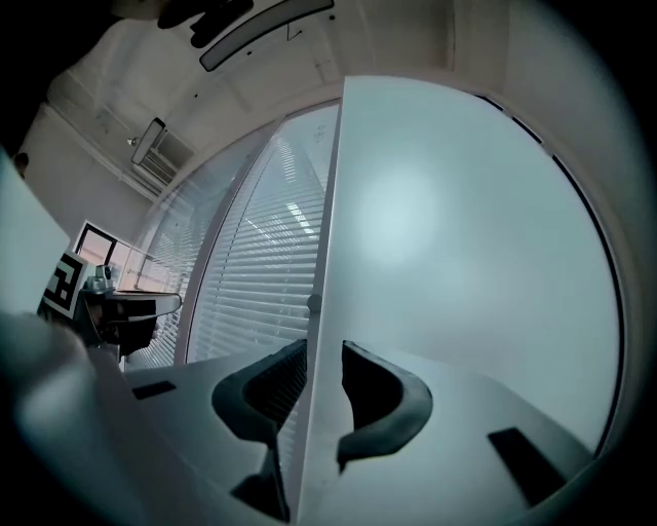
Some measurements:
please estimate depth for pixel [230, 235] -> Approximately 44.3 cm.
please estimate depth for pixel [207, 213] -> Approximately 55.5 cm.
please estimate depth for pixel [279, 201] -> Approximately 42.5 cm.
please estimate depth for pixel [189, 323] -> Approximately 35.2 cm.
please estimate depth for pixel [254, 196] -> Approximately 48.4 cm.
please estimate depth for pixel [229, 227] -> Approximately 46.0 cm.
